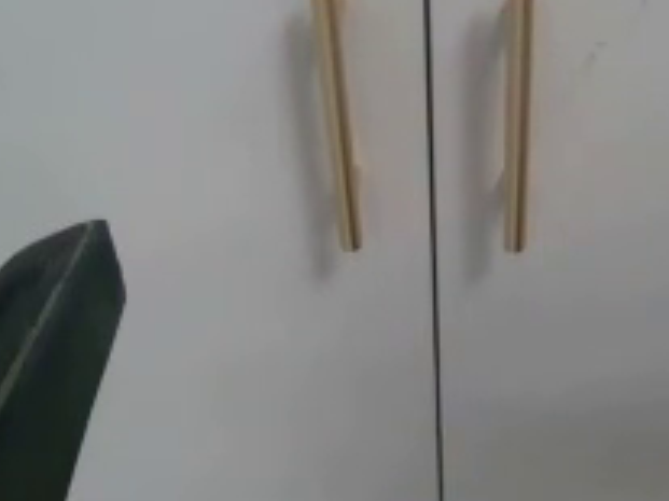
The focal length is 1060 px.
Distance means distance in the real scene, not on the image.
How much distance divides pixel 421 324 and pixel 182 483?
20.8cm

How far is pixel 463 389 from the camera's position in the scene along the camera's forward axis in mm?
547

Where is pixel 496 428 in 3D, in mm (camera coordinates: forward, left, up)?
(568, -89, -97)

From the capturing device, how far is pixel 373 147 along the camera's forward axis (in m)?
0.444

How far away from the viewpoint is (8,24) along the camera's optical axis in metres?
0.415

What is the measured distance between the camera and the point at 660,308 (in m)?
0.496

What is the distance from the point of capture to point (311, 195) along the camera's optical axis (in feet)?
1.535

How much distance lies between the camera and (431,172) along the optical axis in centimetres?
45.2

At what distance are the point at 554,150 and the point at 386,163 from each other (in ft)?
0.233

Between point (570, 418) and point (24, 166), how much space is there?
30.1 cm

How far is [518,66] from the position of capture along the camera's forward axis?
40.3cm

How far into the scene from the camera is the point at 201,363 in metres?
0.551

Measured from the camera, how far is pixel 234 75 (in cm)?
42.5

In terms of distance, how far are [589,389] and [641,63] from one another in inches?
7.80

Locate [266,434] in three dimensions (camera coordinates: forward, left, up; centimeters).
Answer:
(59.3, 3.6, -10.3)

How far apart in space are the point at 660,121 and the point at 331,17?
0.466 ft

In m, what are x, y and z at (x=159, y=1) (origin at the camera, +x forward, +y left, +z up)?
(0.403, 0.063, 0.092)
